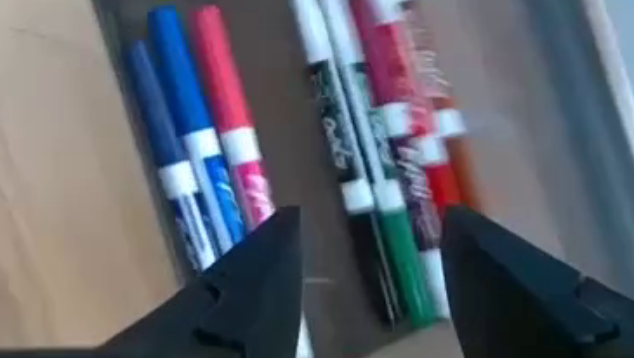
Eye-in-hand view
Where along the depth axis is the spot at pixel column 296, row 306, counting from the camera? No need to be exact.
roughly 9 cm
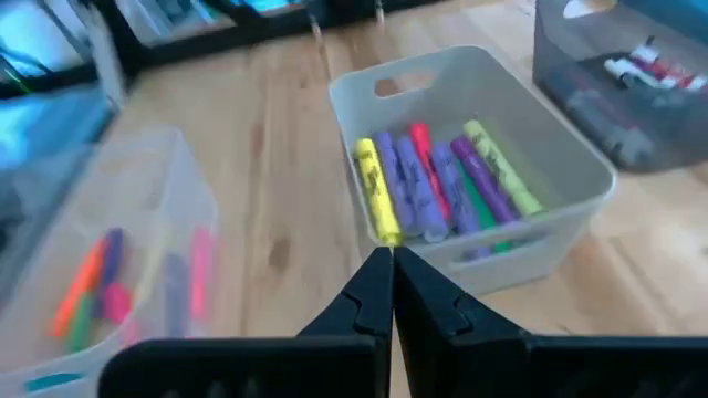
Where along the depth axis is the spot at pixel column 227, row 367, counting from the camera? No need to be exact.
roughly 4 cm
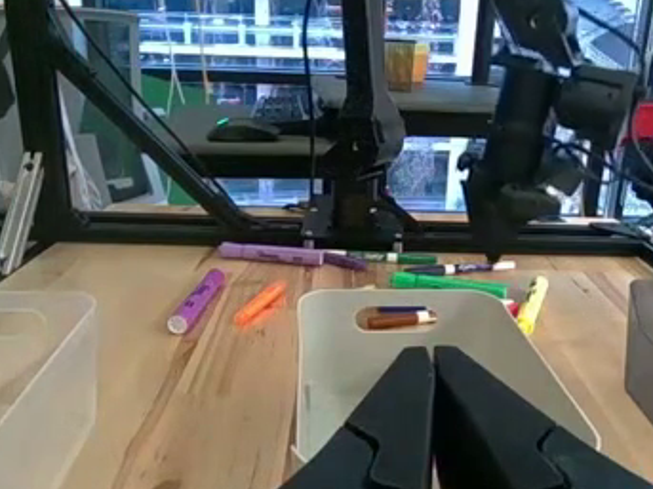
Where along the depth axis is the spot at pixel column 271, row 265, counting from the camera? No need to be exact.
roughly 71 cm
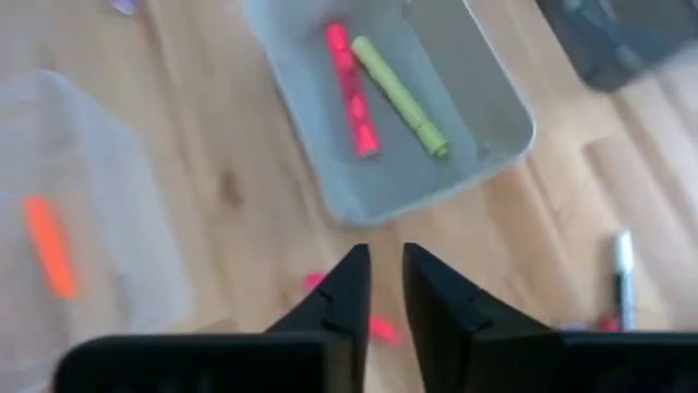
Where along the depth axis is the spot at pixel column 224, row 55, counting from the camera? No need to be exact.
roughly 33 cm
